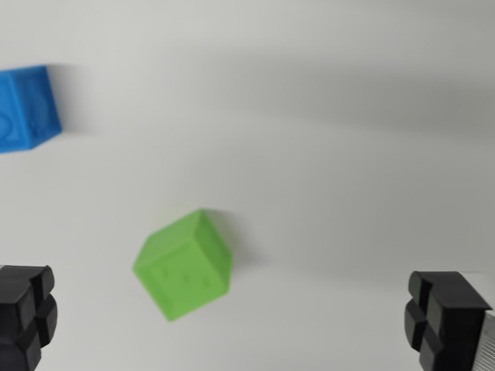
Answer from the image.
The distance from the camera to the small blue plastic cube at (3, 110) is 30 centimetres.
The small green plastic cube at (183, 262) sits 33 centimetres from the camera.
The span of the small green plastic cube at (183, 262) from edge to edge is 7 centimetres.
